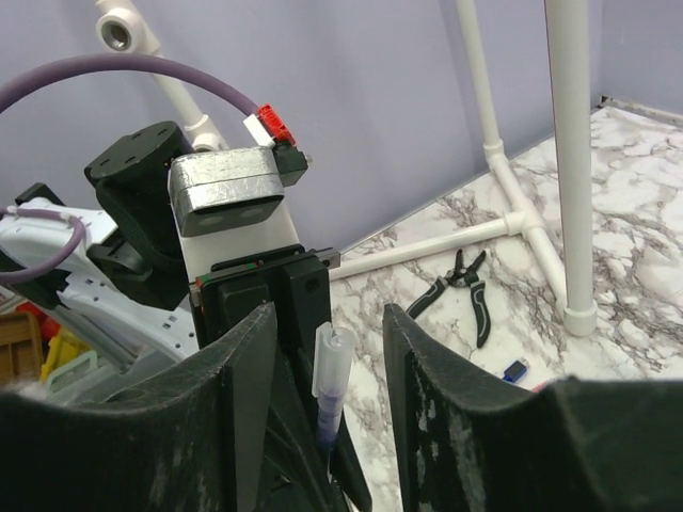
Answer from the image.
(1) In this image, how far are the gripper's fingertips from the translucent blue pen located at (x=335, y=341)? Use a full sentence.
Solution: The straight-line distance between the gripper tips and the translucent blue pen located at (x=335, y=341) is 1.0 cm.
